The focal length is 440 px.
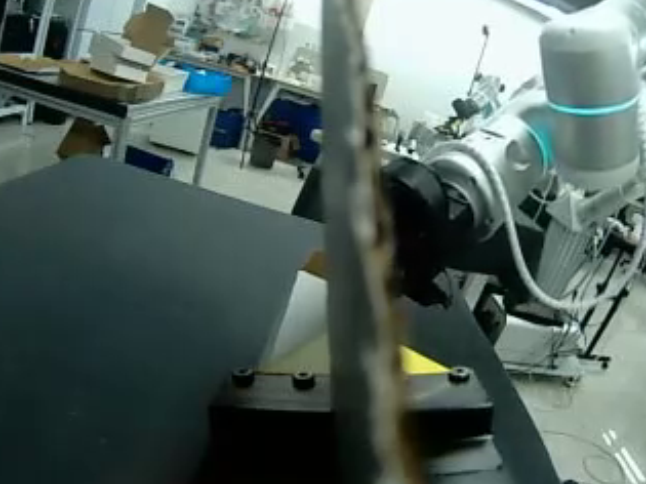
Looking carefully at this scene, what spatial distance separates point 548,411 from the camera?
5.147 ft

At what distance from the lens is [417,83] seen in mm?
4508

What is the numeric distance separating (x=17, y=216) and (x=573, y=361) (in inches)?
84.51

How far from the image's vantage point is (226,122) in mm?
3956

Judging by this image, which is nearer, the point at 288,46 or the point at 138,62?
the point at 138,62

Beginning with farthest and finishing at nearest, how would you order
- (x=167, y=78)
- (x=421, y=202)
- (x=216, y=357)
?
(x=167, y=78) → (x=216, y=357) → (x=421, y=202)

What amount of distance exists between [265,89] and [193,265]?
3.973 meters

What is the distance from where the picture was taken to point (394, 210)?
35.2 cm

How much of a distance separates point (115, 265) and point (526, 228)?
3.626 feet

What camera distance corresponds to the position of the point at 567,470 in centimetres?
123.5

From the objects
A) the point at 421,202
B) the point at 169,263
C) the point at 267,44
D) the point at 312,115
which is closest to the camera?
the point at 421,202

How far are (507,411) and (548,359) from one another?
5.116 feet

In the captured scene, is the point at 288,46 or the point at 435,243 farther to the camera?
the point at 288,46

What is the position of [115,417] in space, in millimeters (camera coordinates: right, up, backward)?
(-148, -130, -267)

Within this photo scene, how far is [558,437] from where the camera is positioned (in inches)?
55.69

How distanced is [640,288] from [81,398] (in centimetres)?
487.5

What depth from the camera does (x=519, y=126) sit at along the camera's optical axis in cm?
42.6

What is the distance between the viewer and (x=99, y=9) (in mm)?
3024

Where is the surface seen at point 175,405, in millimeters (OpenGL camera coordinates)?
(-112, -127, -300)

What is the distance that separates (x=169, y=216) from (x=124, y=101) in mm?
821

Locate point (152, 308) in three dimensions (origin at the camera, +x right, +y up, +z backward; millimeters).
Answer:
(-166, -69, -397)

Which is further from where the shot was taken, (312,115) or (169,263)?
(312,115)

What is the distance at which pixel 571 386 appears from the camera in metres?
1.781
